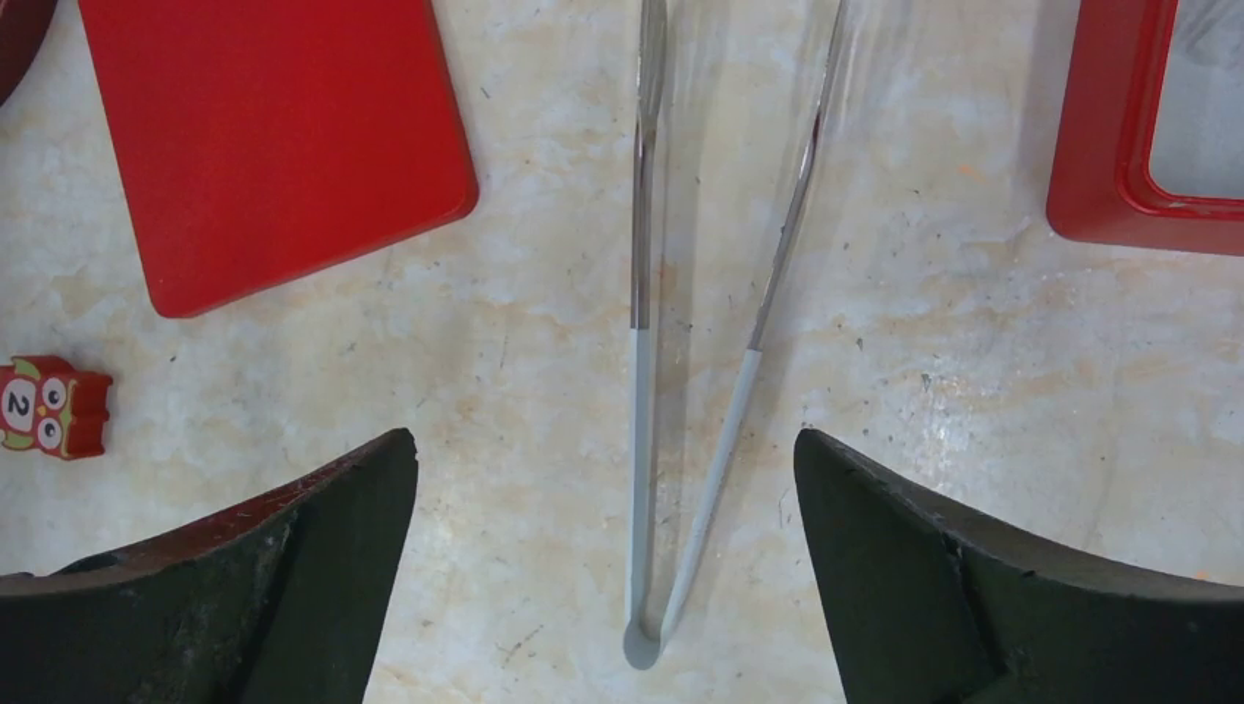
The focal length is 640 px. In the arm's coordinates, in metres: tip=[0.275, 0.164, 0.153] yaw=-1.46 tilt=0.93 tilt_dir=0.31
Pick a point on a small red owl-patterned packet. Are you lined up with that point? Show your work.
Small red owl-patterned packet: pixel (50, 405)
Spot straight below the gripper: (693, 413)
Error right in the image ≈ -0.361 m
Error up in the image ≈ -0.001 m
Image right, in the arm's axes = (cos(yaw), sin(yaw)) = (cos(-1.46), sin(-1.46)) = (0.111, -0.994)
Image up, in the arm's axes = (-sin(yaw), cos(yaw)) = (0.994, 0.111)
Move = error right * image right + error up * image up = -0.361 * (0.111, -0.994) + (-0.001) * (0.994, 0.111) = (-0.041, 0.359) m
Target = tip + move = (0.275, 0.164) + (-0.041, 0.359) = (0.234, 0.523) m
Length of the move = sqrt((-0.041)^2 + 0.359^2) = 0.361 m
Lined up (within 0.02 m)? 0.361 >= 0.02, so no
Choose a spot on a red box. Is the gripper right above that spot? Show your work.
Red box: pixel (1093, 147)
Spot straight below the gripper: (693, 413)
Error right in the image ≈ 0.141 m
Error up in the image ≈ 0.093 m
Image right, in the arm's axes = (cos(yaw), sin(yaw)) = (cos(-1.46), sin(-1.46)) = (0.111, -0.994)
Image up, in the arm's axes = (-sin(yaw), cos(yaw)) = (0.994, 0.111)
Move = error right * image right + error up * image up = 0.141 * (0.111, -0.994) + 0.093 * (0.994, 0.111) = (0.108, -0.130) m
Target = tip + move = (0.275, 0.164) + (0.108, -0.130) = (0.383, 0.034) m
Length of the move = sqrt(0.108^2 + (-0.130)^2) = 0.169 m
Lined up (within 0.02 m)? 0.169 >= 0.02, so no
